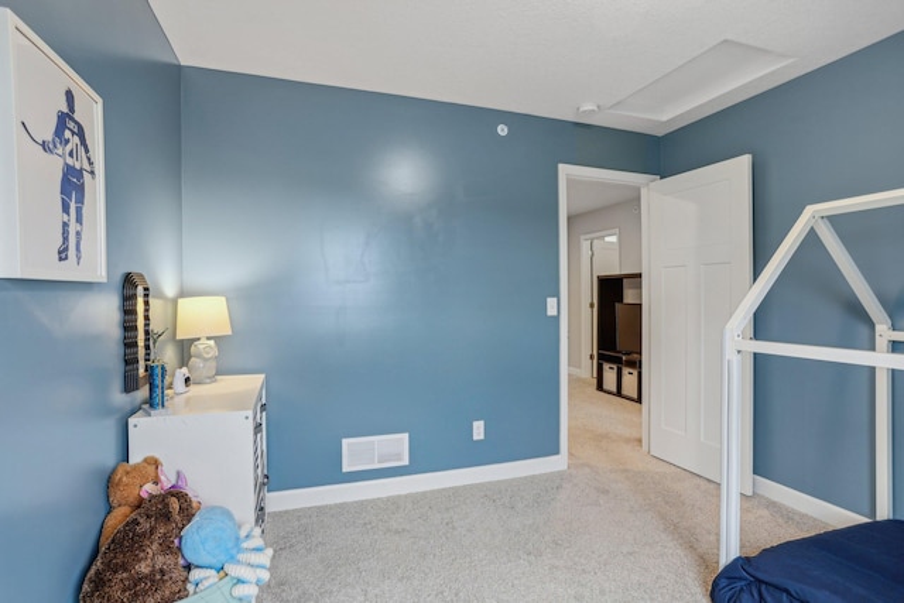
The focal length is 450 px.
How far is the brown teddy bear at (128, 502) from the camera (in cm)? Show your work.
Edges: (161, 462), (98, 545)
True size: about 32.4 cm
Apparent size = sqrt((161 - 98)^2 + (545 - 462)^2) = 104 px
Distance = focal length * true size / apparent size = 450 * 32.4 / 104 = 140.2 cm
